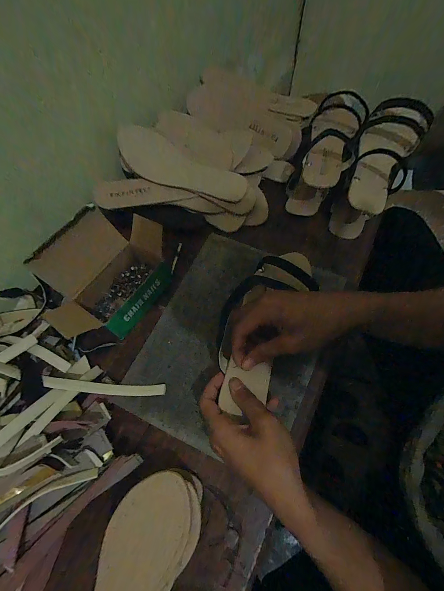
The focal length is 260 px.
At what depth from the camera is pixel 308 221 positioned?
443 mm

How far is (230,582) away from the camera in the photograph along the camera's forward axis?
219 mm

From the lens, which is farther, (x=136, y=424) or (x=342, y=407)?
(x=342, y=407)

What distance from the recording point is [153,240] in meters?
0.395

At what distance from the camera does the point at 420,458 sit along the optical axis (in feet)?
1.038

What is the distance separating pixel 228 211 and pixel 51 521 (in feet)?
1.530

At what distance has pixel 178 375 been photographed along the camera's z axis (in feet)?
1.038

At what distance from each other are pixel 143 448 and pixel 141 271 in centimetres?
24.7

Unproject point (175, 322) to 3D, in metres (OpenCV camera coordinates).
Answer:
(-0.066, 0.041, 0.354)

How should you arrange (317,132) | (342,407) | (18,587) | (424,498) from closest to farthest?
(18,587)
(424,498)
(342,407)
(317,132)

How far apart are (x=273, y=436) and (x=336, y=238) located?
0.334m

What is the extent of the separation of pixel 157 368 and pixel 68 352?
0.127 m

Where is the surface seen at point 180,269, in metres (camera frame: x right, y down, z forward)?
(-0.066, -0.035, 0.409)

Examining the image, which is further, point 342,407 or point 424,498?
point 342,407

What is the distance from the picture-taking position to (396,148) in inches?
17.79

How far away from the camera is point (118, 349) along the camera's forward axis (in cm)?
35.8

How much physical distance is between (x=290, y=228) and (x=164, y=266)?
21.1 cm

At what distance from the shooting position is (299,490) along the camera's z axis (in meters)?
0.198

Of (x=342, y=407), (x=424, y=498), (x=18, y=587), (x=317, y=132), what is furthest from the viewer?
(x=317, y=132)

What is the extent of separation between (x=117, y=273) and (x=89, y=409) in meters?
0.196

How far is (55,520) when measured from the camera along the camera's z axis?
0.755 ft

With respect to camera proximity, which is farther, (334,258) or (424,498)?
(334,258)

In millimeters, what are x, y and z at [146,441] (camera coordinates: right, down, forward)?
(-95, 182, 290)
